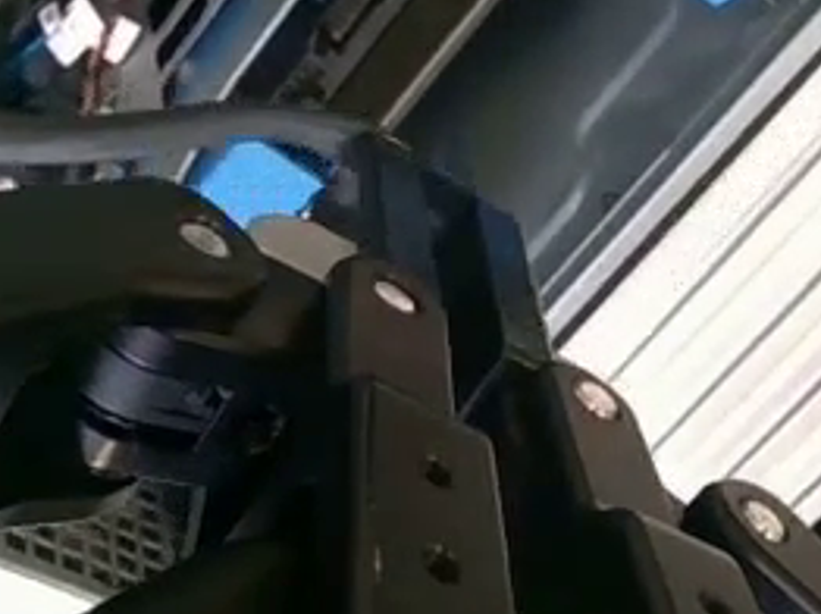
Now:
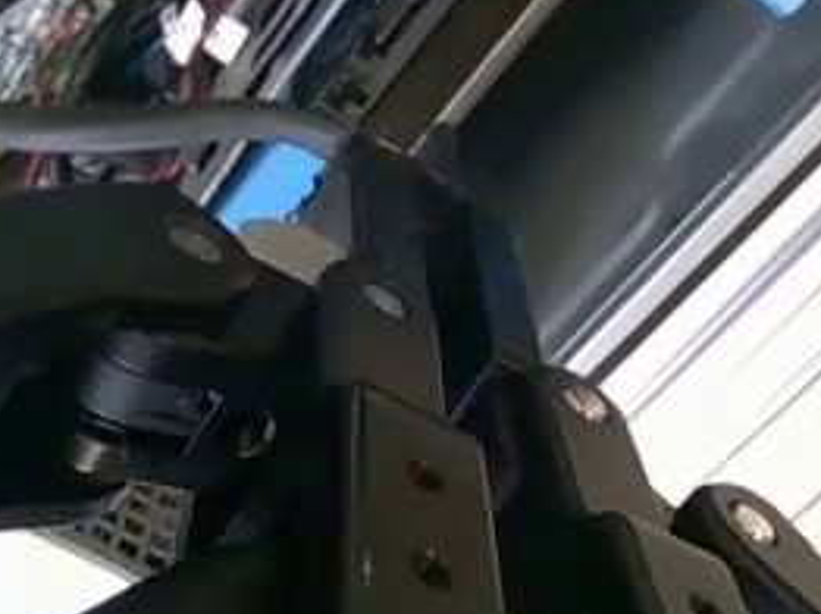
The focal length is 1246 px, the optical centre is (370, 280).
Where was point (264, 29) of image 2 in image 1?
[161, 27]
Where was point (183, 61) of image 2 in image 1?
[69, 61]
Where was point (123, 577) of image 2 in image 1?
[71, 596]
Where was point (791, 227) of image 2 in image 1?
hidden
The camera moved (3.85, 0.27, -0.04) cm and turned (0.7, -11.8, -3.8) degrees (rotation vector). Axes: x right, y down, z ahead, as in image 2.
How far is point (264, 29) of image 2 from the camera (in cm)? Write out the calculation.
In image 1: (161, 27)
Lens distortion: small
Corrected for the turn = (161, 27) rotated by (-0.7, 11.8, 3.8) degrees = (436, 41)
Disparity in x = 436 - 264 = 172 px
Pixels from centre = 436 - 370 = 66 px
Depth = (focal length * move right - pixels from centre * move ahead) / disparity = (1246 * 3.85 - 66 * (-0.04)) / 172 = (4797.1 - (-2.64)) / 172 = 4799.74 / 172 = 27.9 cm
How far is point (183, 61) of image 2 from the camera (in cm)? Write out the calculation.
In image 1: (69, 61)
Lens distortion: small
Corrected for the turn = (69, 61) rotated by (-0.7, 11.8, 3.8) degrees = (346, 72)
Disparity in x = 346 - 183 = 163 px
Pixels from centre = 346 - 370 = -24 px
Depth = (focal length * move right - pixels from centre * move ahead) / disparity = (1246 * 3.85 - (-24) * (-0.04)) / 163 = (4797.1 - 0.96) / 163 = 4796.14 / 163 = 29.4 cm
